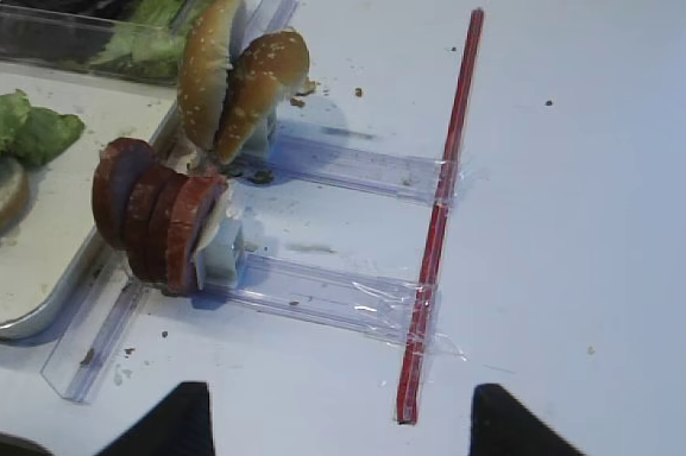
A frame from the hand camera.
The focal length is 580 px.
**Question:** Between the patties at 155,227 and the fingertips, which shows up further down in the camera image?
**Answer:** the fingertips

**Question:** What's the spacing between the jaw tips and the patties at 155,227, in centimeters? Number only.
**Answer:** 21.0

